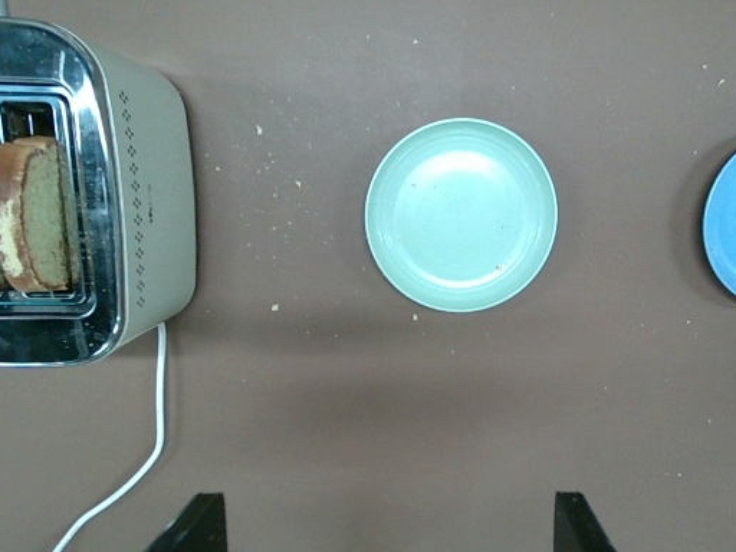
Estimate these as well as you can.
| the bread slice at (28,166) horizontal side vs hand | Left |
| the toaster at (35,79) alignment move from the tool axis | 26 centimetres left; 19 centimetres up |
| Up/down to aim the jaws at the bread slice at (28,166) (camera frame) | Up |
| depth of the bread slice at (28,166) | 36 centimetres |
